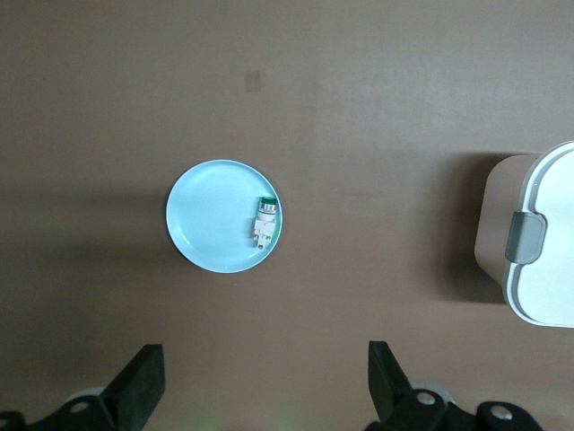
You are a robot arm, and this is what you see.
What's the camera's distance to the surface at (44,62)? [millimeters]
518mm
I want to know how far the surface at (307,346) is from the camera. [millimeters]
626mm
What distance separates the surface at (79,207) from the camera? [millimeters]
567mm
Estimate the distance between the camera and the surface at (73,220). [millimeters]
571mm
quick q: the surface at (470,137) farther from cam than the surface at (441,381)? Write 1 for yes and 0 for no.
0
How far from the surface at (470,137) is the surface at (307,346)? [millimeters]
446mm
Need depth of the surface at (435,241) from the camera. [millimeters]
584mm
